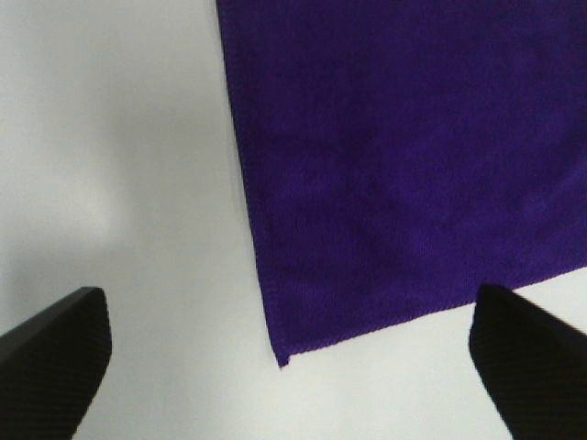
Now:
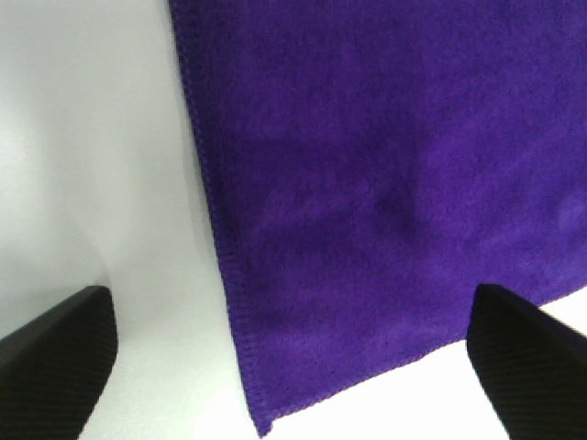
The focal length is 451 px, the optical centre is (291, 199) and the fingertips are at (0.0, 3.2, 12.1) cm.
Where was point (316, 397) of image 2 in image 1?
[324, 341]
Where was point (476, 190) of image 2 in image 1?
[448, 182]
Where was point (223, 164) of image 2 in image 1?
[253, 149]
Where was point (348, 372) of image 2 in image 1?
[349, 323]
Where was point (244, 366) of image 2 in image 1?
[267, 307]
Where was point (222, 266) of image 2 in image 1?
[252, 224]
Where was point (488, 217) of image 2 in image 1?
[460, 205]
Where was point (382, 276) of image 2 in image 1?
[375, 245]
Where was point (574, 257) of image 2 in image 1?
[543, 246]
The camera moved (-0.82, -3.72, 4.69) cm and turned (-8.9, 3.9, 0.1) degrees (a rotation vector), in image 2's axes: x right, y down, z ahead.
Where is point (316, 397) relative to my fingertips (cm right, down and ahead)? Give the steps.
Match in image 1: (324, 341)
Lens distortion: small
With the camera's turn undone = (324, 341) rotated by (8.9, -3.9, -0.1) degrees = (293, 267)
Disparity in y = 267 − 397 = -130 px
Pixels from centre = 267 − 199 = 68 px
Depth = (focal length × move down − pixels from centre × move ahead) / disparity = (451 × (-3.72) − 68 × 4.69) / (-130) = (-1677.72 − 318.92) / (-130) = -1996.64 / (-130) = 15.4 cm
Right of the camera = (x − centre x) × depth / focal length = (316 − 291) × 15.4 / 451 = 0.9 cm
Down from the camera = (y − centre y) × depth / focal length = (397 − 199) × 15.4 / 451 = 6.8 cm
Offset = (right, down, depth) − fingertips = (0.9, 6.8, 15.4) − (0.0, 3.2, 12.1) = (0.9, 3.6, 3.3) cm
Would the fingertips close on that exact spot? no
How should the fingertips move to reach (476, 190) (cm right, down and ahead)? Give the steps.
Match in image 1: (448, 182)
Lens distortion: small
With the camera's turn undone = (448, 182) rotated by (8.9, -3.9, -0.1) degrees = (417, 112)
Disparity in y = 112 − 190 = -78 px
Pixels from centre = 112 − 199 = -87 px
Depth = (focal length × move down − pixels from centre × move ahead) / disparity = (451 × (-3.72) − (-87) × 4.69) / (-78) = (-1677.72 − (-408.03)) / (-78) = -1269.69 / (-78) = 16.3 cm
Right of the camera = (x − centre x) × depth / focal length = (476 − 291) × 16.3 / 451 = 6.7 cm
Down from the camera = (y − centre y) × depth / focal length = (190 − 199) × 16.3 / 451 = -0.3 cm
Offset = (right, down, depth) − fingertips = (6.7, -0.3, 16.3) − (0.0, 3.2, 12.1) = (6.7, -3.5, 4.2) cm
Would the fingertips close on that exact spot? no
